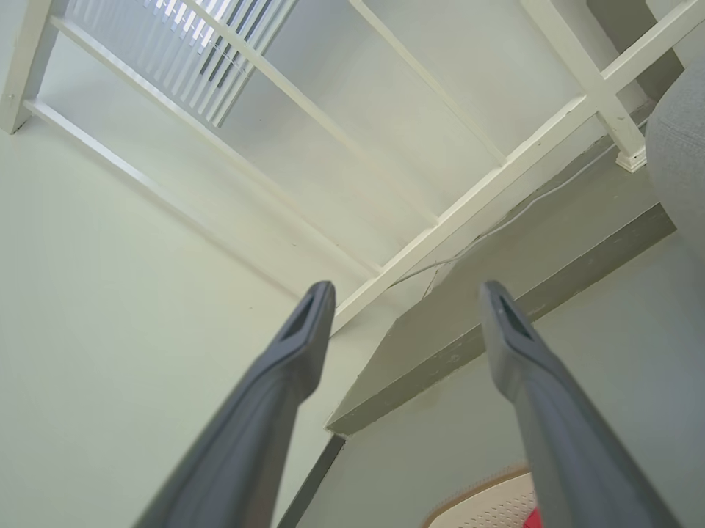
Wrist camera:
State how much farther from the camera the point at (72,300) is than the point at (639,240). Give it in centimetres. Return JSON.
Answer:
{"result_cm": 24.7}
Okay, the point at (318,85) versus the point at (583,274): which one's closer to the camera? Return JSON.
Answer:
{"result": "point at (583,274)"}
What is the distance between the camera and the point at (324,90) (centimetres)? Return JSON.
Answer:
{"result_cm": 91.0}
At what distance from the camera does the point at (122,437) appear (centimetres)? Return JSON.
Answer:
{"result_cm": 85.5}
